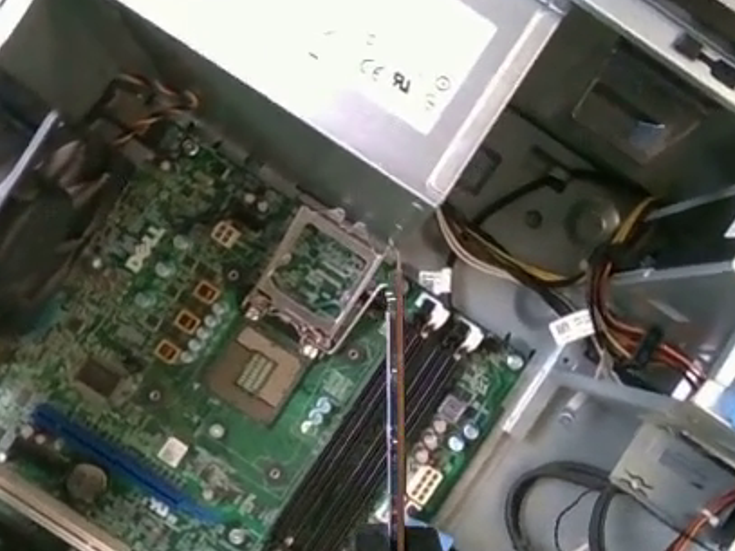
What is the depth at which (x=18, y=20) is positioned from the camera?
0.710 ft

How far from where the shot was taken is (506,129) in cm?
39.4

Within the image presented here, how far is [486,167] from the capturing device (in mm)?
391

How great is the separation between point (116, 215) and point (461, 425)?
0.210 meters

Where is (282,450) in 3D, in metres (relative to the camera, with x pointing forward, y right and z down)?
(0.368, -0.045, 0.092)

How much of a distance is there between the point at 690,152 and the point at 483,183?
0.121 metres

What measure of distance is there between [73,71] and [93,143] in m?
0.028

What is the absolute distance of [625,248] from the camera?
319mm

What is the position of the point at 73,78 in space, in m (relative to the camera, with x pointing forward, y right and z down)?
(0.272, -0.111, -0.074)

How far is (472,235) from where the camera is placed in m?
0.375

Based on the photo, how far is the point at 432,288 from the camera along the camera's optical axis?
0.383 m

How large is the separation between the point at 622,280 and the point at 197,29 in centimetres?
21.2

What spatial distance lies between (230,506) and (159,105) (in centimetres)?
20.3

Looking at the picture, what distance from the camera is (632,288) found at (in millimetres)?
324

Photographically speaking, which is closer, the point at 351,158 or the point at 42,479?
the point at 351,158

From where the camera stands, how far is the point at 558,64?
289mm

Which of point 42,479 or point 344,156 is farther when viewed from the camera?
point 42,479

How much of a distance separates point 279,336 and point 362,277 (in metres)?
0.056

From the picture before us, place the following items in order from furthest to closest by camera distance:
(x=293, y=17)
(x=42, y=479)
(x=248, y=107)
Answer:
(x=42, y=479)
(x=248, y=107)
(x=293, y=17)

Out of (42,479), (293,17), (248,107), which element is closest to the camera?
(293,17)

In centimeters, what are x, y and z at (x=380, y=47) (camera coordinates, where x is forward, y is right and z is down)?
(23.7, 0.4, -7.3)

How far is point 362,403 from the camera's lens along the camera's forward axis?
36.6cm

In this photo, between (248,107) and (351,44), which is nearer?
(351,44)
